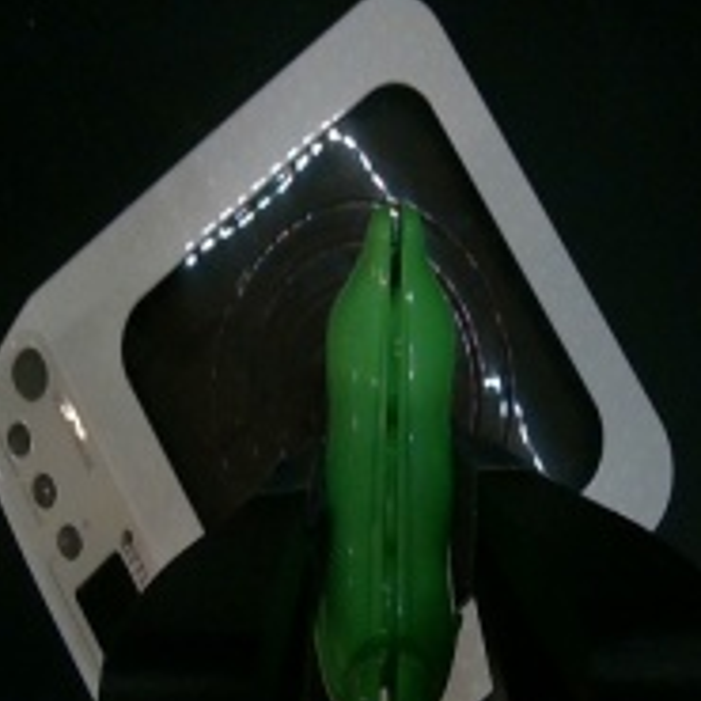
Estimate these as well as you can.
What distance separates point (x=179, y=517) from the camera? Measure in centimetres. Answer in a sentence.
Relative to the camera, point (x=179, y=517) sits at a depth of 18.4 cm.
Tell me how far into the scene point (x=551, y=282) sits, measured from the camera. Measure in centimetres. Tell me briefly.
The scene depth at point (x=551, y=282) is 18.6 cm.
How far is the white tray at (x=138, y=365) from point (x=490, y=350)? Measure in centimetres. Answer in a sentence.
The distance of the white tray at (x=138, y=365) from point (x=490, y=350) is about 11.3 cm.
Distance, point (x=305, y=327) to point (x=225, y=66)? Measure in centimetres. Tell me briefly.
Point (x=305, y=327) and point (x=225, y=66) sit about 7.4 cm from each other.
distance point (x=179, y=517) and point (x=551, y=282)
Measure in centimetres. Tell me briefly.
Between point (x=179, y=517) and point (x=551, y=282), the distance is 12.8 cm.
